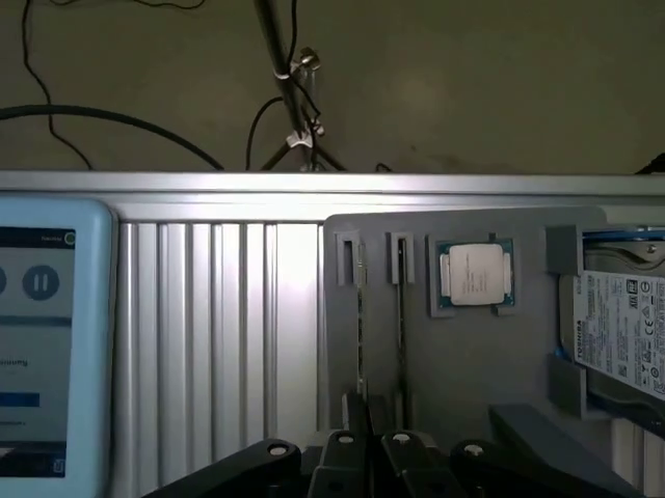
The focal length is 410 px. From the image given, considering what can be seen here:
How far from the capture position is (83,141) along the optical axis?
1.142m

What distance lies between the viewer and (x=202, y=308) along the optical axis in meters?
0.300

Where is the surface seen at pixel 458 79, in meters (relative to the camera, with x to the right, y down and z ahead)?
(0.364, -0.500, 1.164)

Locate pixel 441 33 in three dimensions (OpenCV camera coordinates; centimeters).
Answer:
(31.4, -63.2, 116.4)

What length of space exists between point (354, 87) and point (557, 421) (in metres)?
1.046

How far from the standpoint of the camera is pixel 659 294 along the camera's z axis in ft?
0.670

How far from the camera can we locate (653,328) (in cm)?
20.8

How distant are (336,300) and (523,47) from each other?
1213 millimetres

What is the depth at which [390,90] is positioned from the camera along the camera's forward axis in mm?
1157

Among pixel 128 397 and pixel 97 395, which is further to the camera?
pixel 128 397

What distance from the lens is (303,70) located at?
49.0cm

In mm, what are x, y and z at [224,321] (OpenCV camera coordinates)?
(-78, 50, 301)

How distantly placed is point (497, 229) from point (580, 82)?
1168 millimetres

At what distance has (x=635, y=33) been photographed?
3.876 feet

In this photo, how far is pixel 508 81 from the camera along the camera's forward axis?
3.832 ft

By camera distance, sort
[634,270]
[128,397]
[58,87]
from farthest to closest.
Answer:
[58,87]
[128,397]
[634,270]

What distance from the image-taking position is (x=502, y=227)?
29.6 cm

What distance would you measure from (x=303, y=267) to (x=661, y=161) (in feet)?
2.503

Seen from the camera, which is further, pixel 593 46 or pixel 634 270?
pixel 593 46

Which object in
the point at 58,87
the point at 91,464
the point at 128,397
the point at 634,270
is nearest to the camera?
the point at 634,270

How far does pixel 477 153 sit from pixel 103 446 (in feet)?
3.724

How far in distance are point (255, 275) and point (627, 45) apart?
141.6 centimetres

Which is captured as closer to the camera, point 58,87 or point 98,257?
point 98,257
